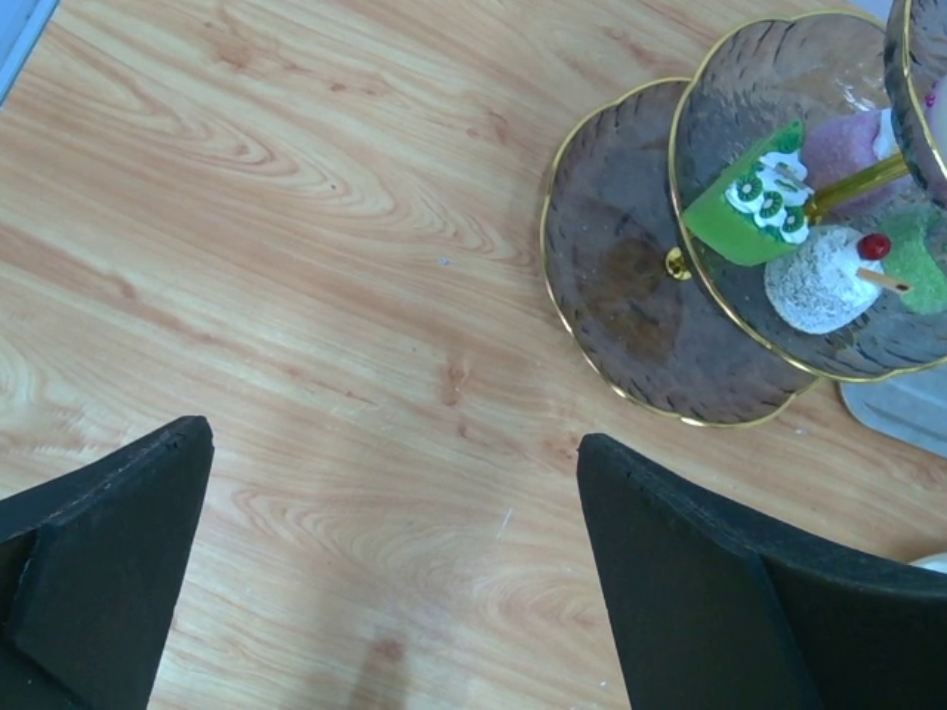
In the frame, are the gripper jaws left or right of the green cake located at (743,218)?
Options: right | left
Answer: left
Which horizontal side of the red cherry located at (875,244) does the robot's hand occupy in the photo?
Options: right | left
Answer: left
